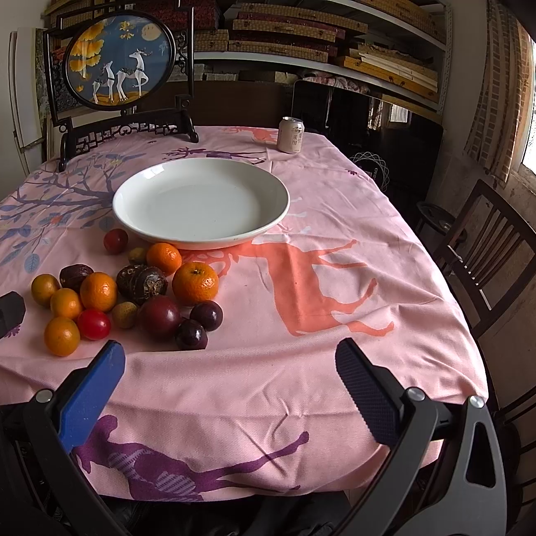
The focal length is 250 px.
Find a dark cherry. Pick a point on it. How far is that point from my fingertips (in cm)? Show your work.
Where the fingertips would meet: pixel (233, 339), depth ≈ 12.9 cm
Dark cherry: pixel (208, 313), depth ≈ 21.5 cm
Ahead = object depth - fingertip depth = 21.5 - 12.9 = 8.6 cm
Right of the fingertips ≈ -2.1 cm
Down from the fingertips ≈ 0.1 cm
Straight-line distance = √(ahead² + right² + down²) = √(8.6² + (-2.1)² + 0.1²) = 8.9 cm
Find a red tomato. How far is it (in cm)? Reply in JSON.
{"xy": [93, 324], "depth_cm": 20.0}
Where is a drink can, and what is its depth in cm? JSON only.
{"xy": [290, 129], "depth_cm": 54.6}
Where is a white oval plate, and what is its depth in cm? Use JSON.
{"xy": [192, 203], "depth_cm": 37.2}
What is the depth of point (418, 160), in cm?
109.9
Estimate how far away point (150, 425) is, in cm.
15.4
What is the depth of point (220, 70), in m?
1.13
